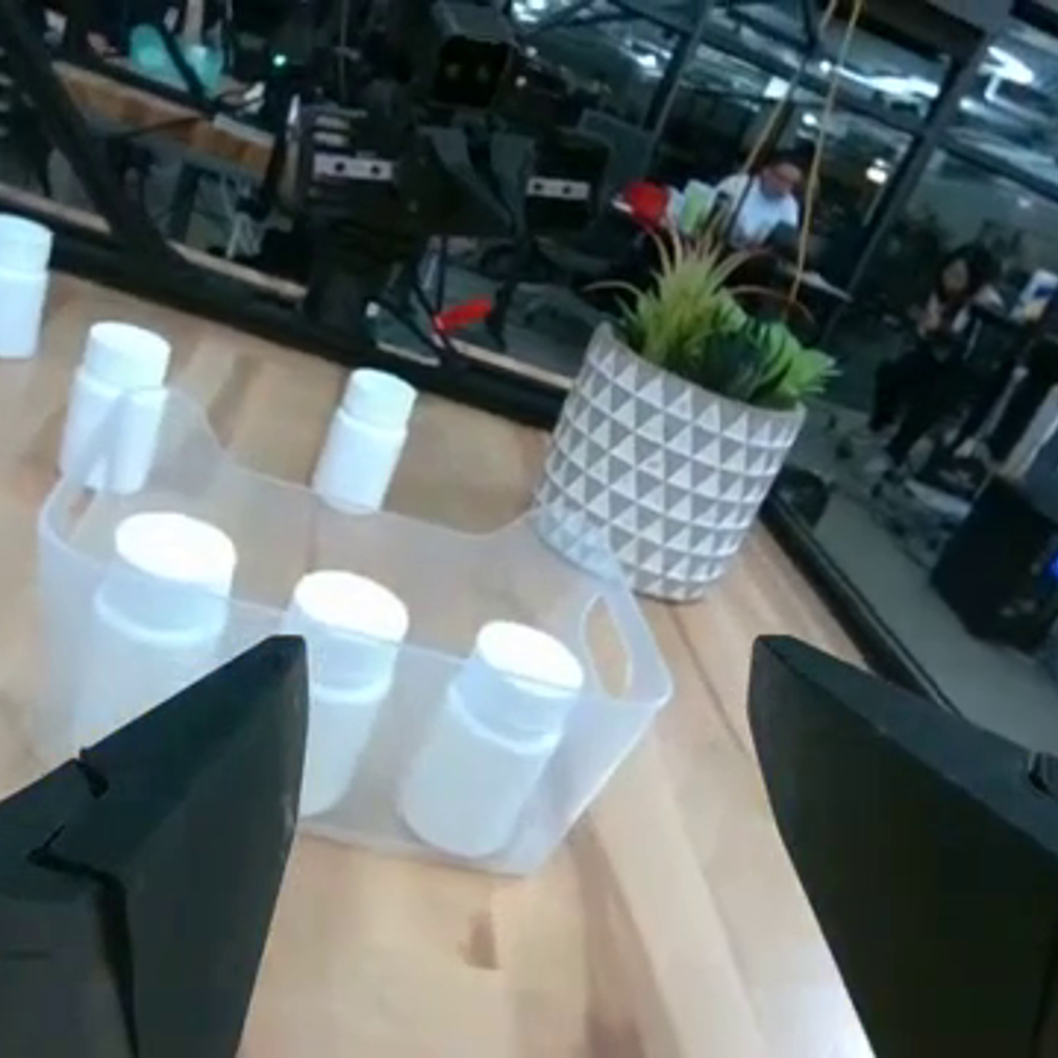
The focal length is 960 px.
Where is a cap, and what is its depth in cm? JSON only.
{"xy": [124, 354], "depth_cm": 41.8}
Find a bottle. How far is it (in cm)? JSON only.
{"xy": [498, 733], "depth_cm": 28.9}
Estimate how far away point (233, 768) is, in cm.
7.8
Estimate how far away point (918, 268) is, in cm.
427.2
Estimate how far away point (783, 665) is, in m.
0.107
